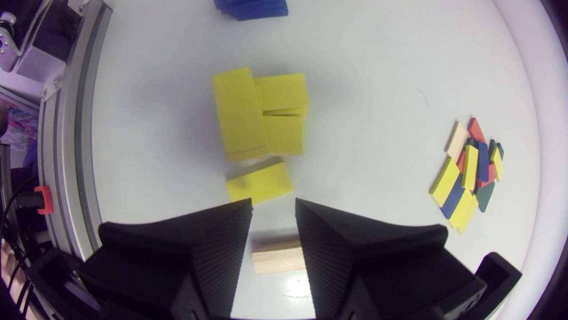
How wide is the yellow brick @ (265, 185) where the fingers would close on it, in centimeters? 2.0 cm
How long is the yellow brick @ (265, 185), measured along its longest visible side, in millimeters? 41 mm
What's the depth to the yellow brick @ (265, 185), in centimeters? 13.1 cm
